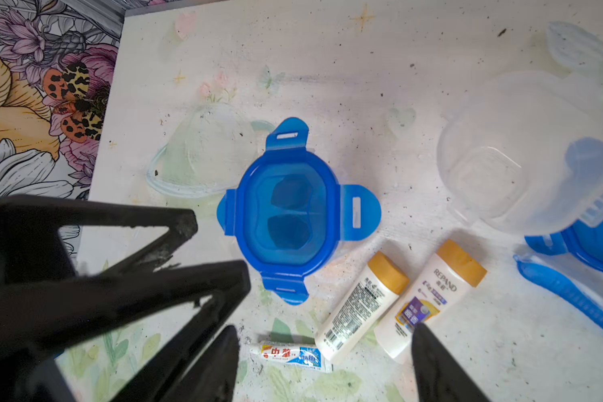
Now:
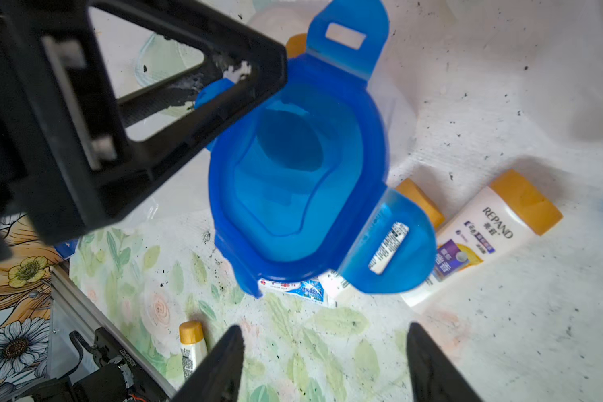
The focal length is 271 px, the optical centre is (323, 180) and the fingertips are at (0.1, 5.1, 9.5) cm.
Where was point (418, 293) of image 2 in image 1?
[397, 345]
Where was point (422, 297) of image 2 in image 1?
[401, 348]
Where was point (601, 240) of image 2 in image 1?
[517, 286]
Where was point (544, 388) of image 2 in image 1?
out of view
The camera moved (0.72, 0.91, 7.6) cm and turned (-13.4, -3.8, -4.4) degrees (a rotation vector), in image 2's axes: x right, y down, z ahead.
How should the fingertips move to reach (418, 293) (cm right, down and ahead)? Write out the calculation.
Same point in image 1: (397, 345)
Lens distortion: small, but non-square pixels can throw off triangulation
Depth ≈ 21.3 cm
Right of the camera ≈ 7.5 cm
Down from the camera ≈ 8.3 cm
From the fingertips = (right, down, depth) − fingertips = (7.5, 8.3, 21.3) − (0.1, 5.1, 9.5) = (7.4, 3.2, 11.8) cm
If I closed now, would that point be between the fingertips? no
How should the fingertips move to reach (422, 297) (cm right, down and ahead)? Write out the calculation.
Same point in image 1: (401, 348)
Lens distortion: small, but non-square pixels can throw off triangulation
Depth ≈ 21.3 cm
Right of the camera ≈ 7.8 cm
Down from the camera ≈ 8.6 cm
From the fingertips = (right, down, depth) − fingertips = (7.8, 8.6, 21.3) − (0.1, 5.1, 9.5) = (7.7, 3.5, 11.8) cm
If I closed now, would that point be between the fingertips? no
